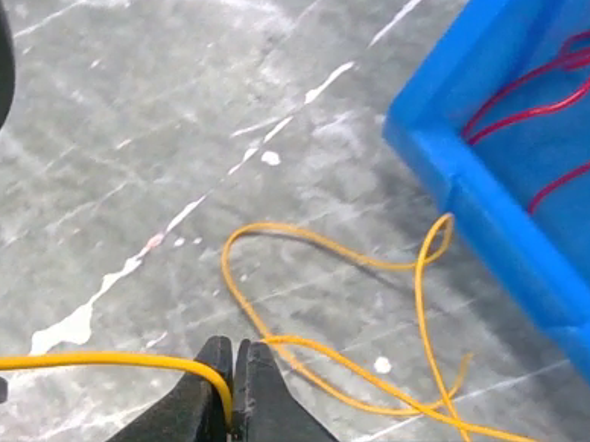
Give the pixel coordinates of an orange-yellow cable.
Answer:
[64, 363]

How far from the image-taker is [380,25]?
342 mm

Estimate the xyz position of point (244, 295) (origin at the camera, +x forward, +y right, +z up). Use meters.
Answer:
(0.310, -0.024, -0.035)

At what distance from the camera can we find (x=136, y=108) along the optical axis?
33.6cm

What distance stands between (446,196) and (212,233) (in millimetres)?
111

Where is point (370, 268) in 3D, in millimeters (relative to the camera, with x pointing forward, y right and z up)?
(311, 35, -22)

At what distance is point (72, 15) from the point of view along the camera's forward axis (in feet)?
1.148

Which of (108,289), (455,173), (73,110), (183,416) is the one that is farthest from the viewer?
(73,110)

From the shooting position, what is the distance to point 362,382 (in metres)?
0.298

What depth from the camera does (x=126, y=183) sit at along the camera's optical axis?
1.069 ft

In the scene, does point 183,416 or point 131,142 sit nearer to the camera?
point 183,416

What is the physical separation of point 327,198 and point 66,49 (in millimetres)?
158

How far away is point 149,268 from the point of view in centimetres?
31.5

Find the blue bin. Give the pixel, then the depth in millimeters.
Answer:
(522,272), 262 millimeters

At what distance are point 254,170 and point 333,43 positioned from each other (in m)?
0.077

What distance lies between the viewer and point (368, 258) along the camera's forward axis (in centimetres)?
31.2

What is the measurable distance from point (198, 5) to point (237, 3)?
0.021 m

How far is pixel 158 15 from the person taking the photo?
34.8 centimetres

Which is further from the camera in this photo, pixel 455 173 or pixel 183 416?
pixel 455 173
